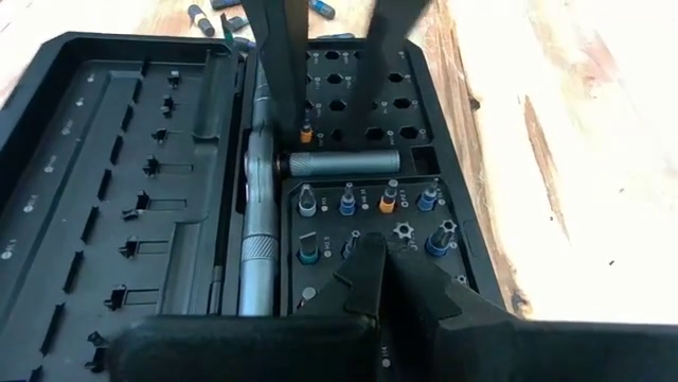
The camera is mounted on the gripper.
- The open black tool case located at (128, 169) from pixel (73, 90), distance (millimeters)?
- Straight line: 59 mm.
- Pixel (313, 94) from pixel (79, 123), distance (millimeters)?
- Straight line: 105 mm.
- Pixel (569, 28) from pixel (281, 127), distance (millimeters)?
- Straight line: 211 mm.
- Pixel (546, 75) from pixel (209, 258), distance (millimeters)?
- Straight line: 204 mm.
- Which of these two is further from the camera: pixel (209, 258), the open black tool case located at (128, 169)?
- Looks like the open black tool case located at (128, 169).
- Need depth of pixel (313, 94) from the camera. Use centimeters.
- Pixel (313, 94) sits about 16 cm away.
